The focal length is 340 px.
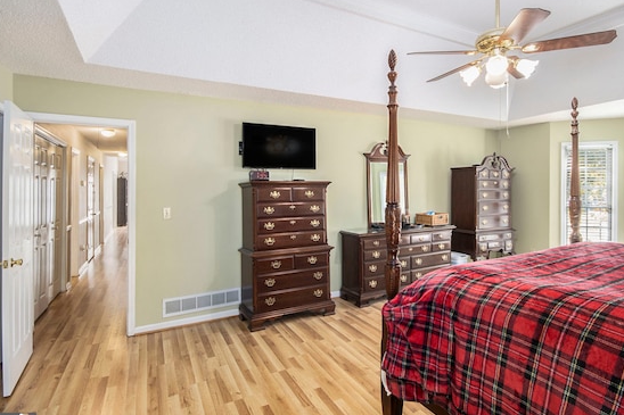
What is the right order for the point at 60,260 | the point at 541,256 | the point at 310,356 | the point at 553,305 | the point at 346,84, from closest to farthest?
1. the point at 553,305
2. the point at 541,256
3. the point at 310,356
4. the point at 346,84
5. the point at 60,260

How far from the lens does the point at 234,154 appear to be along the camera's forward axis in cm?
378

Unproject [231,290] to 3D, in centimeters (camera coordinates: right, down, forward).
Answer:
(-87, 90, 383)

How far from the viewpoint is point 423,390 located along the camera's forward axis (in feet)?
5.51

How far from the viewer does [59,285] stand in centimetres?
470

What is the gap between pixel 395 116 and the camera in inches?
78.9

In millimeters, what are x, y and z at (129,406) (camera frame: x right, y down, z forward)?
(-1163, 1271, 2311)

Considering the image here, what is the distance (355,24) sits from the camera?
319cm

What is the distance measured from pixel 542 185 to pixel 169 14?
520 centimetres

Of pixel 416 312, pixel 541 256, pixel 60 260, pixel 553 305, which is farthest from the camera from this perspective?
pixel 60 260

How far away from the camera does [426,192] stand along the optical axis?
16.5 feet

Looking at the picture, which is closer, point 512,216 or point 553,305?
point 553,305

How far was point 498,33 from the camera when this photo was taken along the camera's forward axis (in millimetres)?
2170

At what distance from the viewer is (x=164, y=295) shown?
3559 mm

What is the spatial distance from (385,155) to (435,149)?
984 millimetres

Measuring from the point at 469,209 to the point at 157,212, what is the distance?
13.4 ft

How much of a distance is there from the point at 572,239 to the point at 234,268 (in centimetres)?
345

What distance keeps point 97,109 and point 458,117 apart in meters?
4.28

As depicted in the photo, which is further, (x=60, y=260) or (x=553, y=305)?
(x=60, y=260)

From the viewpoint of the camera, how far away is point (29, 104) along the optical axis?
3.04 m

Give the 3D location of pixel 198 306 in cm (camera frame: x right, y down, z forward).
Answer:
(-118, 103, 370)

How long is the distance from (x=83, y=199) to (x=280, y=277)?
181 inches

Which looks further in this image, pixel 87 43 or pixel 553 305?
pixel 87 43
